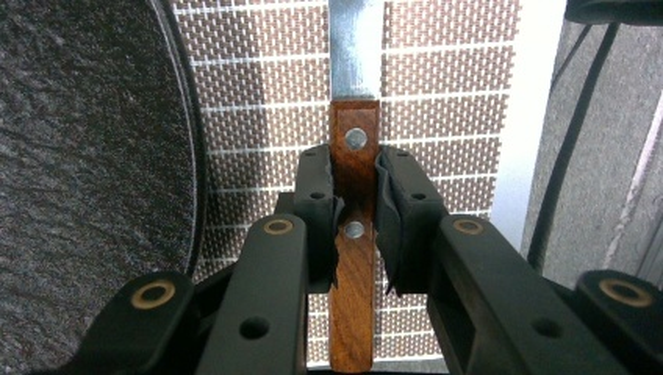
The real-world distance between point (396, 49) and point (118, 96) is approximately 7.2cm.
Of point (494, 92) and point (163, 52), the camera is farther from point (494, 92).
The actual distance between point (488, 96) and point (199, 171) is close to 8.2cm.
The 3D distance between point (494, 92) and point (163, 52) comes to 8.7cm.
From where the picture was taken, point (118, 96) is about 8.1cm away.
